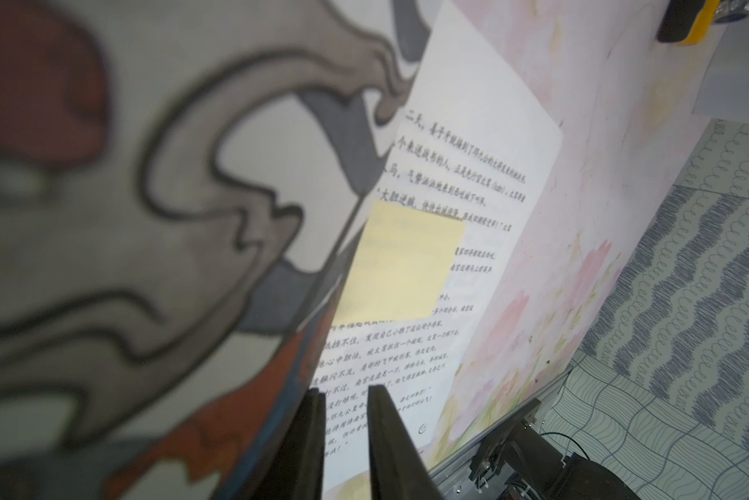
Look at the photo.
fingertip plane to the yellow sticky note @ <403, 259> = 5 centimetres
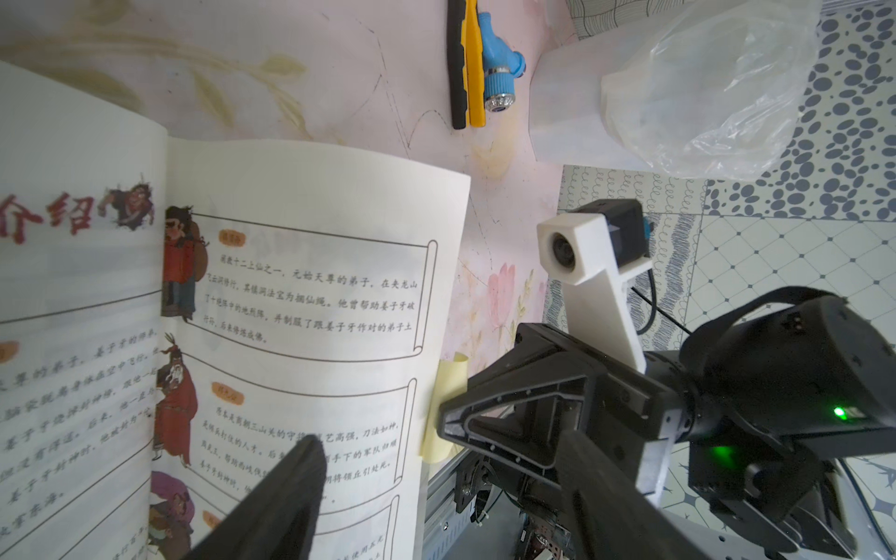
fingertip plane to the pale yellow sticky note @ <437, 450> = 5 centimetres
